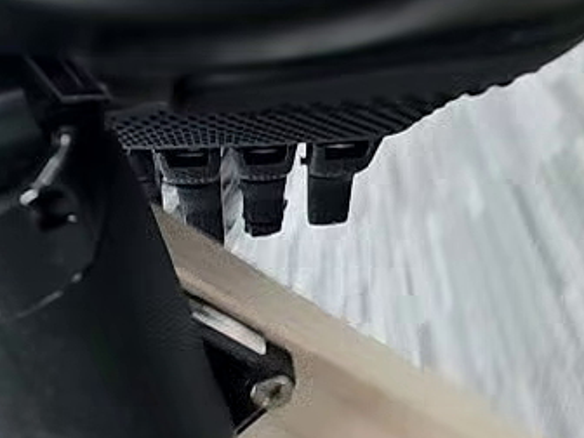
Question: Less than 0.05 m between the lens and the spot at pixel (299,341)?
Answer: Nope.

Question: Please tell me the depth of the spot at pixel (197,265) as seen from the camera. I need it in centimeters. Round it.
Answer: About 9 cm.

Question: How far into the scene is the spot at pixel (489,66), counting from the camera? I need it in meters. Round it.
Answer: About 0.06 m.

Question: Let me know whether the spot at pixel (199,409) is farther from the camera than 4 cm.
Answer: Yep.

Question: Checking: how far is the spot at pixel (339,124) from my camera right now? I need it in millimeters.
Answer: About 80 mm.

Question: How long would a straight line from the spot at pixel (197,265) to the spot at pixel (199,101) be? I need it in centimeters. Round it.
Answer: About 4 cm.

